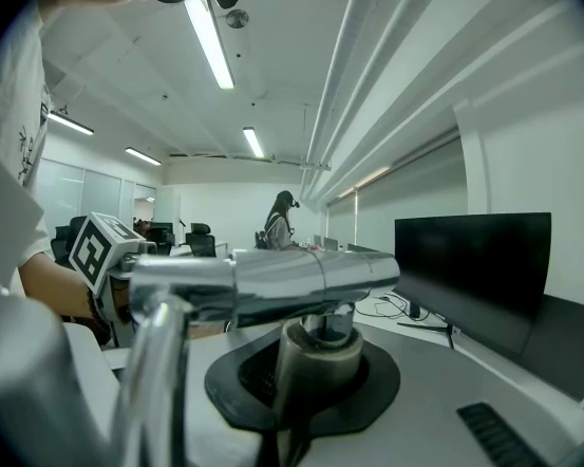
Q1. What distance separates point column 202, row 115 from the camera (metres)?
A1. about 2.85 m

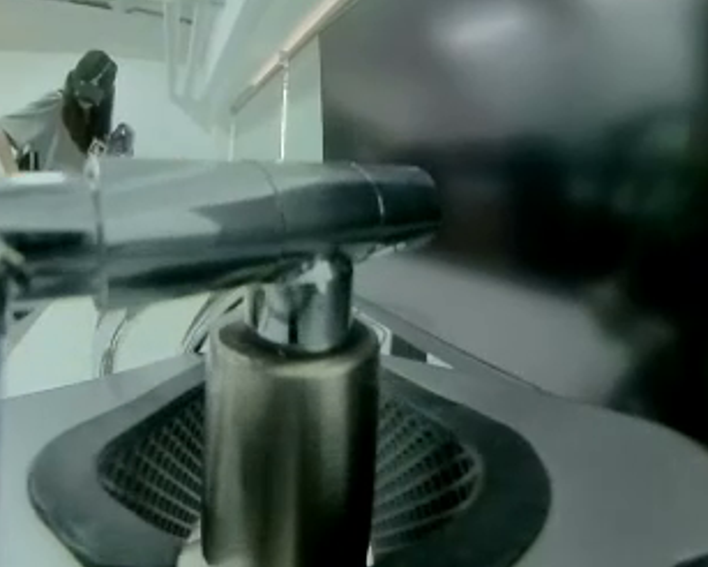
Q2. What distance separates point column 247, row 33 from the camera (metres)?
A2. about 1.81 m

